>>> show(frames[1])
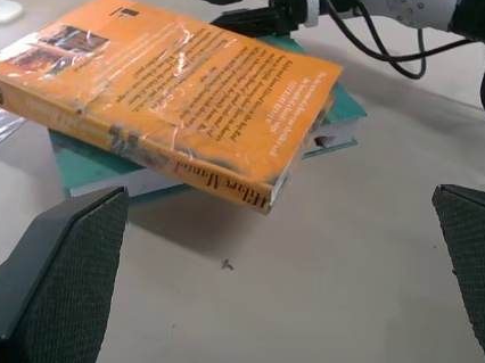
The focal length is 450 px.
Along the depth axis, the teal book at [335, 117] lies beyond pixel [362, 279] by three inches.
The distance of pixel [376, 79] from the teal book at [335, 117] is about five inches.
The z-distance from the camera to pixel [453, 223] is four inches.
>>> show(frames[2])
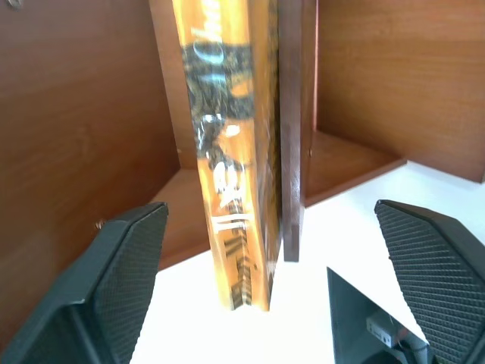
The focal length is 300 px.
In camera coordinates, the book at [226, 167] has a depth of four inches.
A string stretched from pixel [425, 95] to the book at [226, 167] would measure nine inches.
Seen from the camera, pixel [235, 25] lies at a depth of three inches.
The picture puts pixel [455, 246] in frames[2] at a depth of three inches.
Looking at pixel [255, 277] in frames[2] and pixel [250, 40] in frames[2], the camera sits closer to pixel [250, 40] in frames[2].
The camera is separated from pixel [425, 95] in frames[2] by ten inches.
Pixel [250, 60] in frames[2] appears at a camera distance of four inches.
